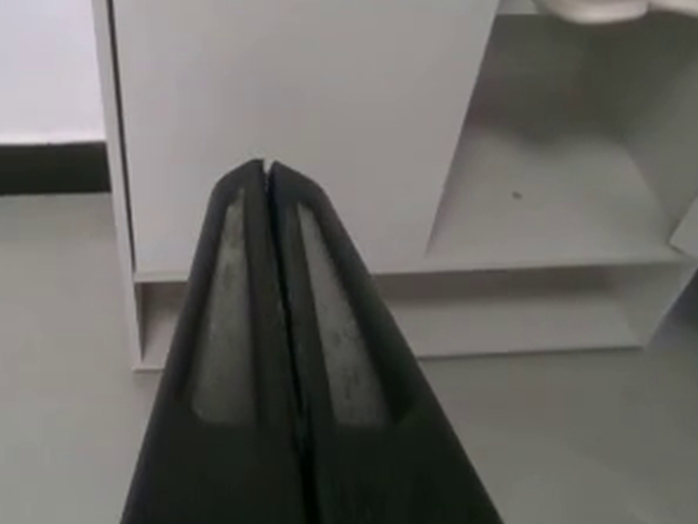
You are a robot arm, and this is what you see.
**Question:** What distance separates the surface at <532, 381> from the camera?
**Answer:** 61.8 cm

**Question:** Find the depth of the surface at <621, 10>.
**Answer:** 42.4 cm

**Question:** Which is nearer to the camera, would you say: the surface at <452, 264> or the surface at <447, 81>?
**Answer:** The surface at <447, 81>

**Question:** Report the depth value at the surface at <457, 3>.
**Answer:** 38.7 cm

